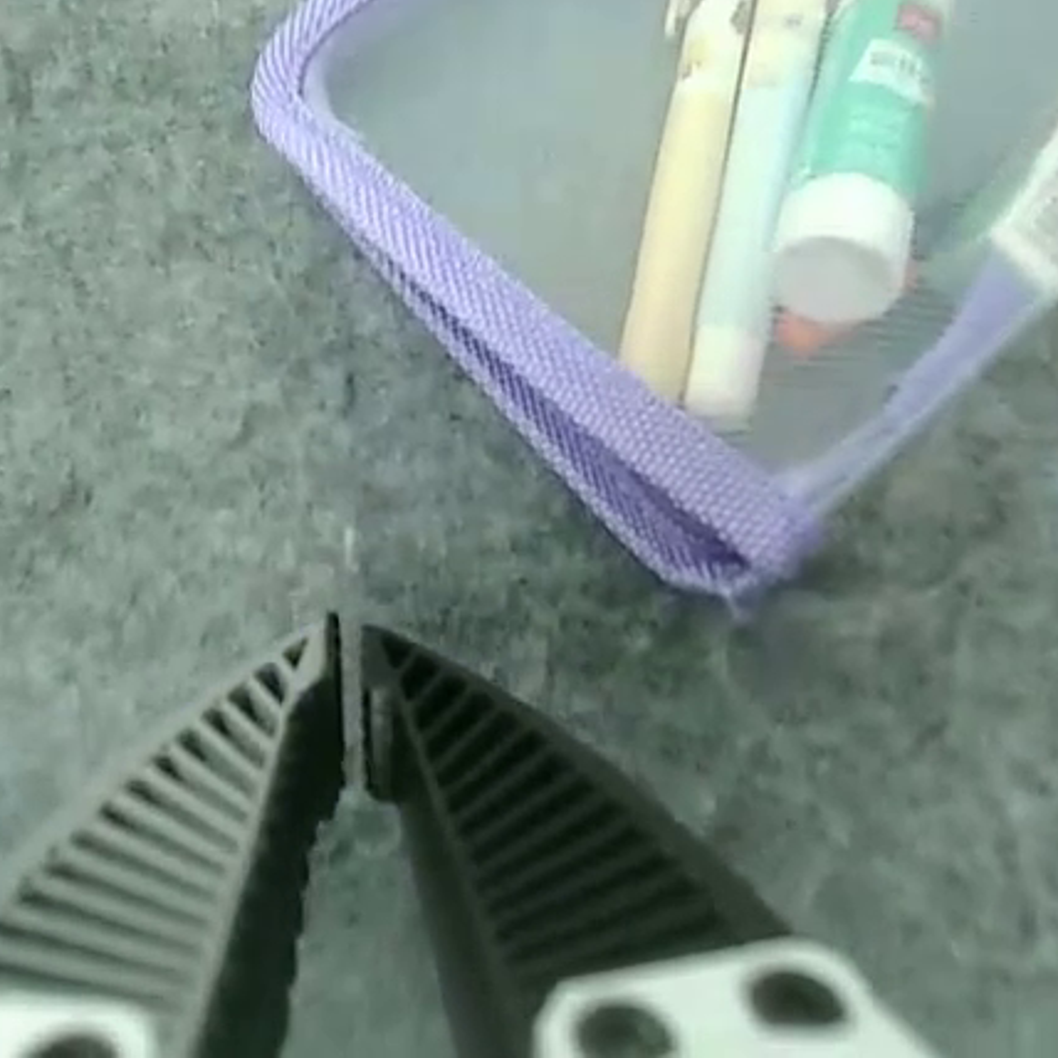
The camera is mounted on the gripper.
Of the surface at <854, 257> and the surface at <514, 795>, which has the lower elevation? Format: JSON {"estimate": "surface at <854, 257>"}
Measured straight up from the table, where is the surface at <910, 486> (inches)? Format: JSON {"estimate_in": 0.0}
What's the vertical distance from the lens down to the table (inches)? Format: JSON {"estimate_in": 6.5}
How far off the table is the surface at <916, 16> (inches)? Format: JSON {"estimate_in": 1.0}
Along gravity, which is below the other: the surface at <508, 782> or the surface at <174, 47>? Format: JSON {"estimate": "surface at <174, 47>"}
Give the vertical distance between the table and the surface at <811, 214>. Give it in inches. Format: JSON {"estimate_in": 1.1}
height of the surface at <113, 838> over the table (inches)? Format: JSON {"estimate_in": 2.6}
